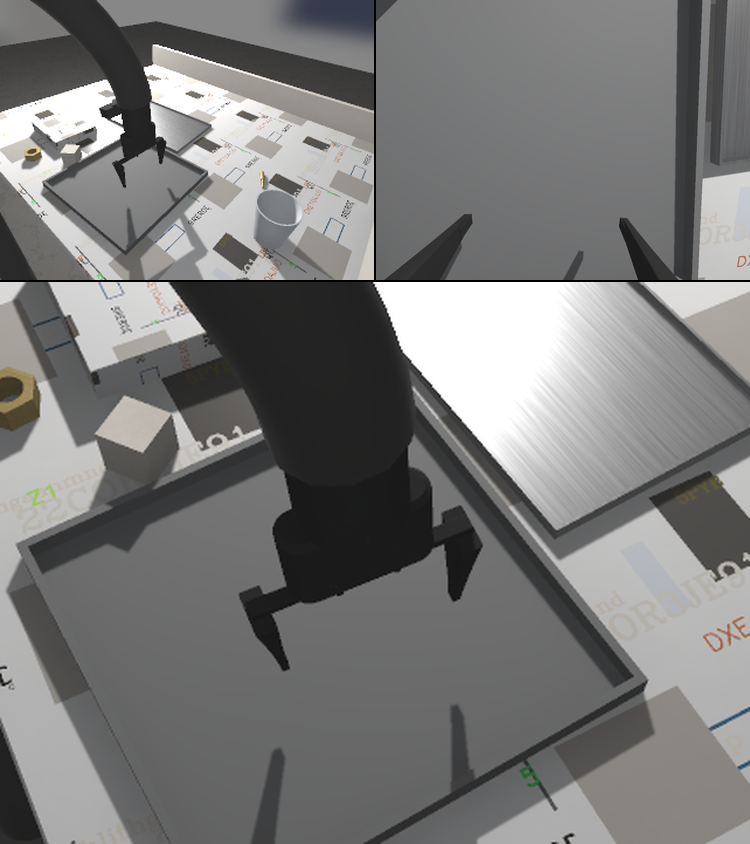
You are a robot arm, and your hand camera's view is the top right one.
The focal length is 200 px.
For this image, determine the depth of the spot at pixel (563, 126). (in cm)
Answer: Somewhere near 16.5 centimetres.
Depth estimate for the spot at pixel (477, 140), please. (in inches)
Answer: Looks like 6.4 inches.
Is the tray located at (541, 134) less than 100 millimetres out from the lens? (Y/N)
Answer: N
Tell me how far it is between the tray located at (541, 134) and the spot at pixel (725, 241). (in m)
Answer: 0.216 metres
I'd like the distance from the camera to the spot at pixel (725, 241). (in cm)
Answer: 20.7 centimetres, roughly.
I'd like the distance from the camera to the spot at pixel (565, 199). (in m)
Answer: Looks like 0.179 metres.
